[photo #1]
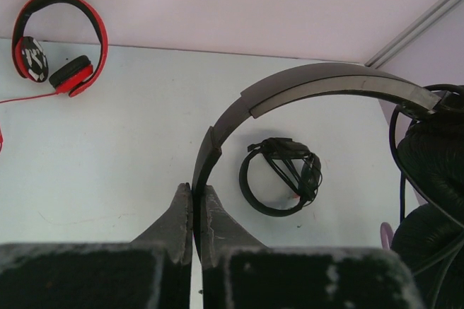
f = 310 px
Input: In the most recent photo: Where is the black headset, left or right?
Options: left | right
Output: right
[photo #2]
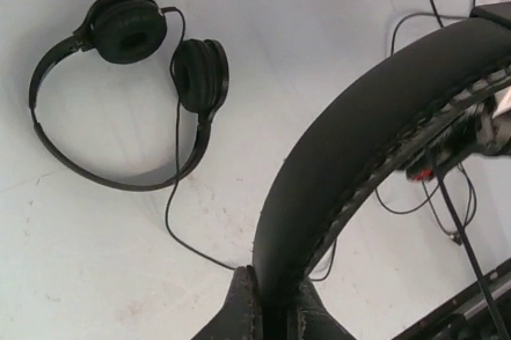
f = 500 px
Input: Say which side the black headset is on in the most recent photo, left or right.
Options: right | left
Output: left
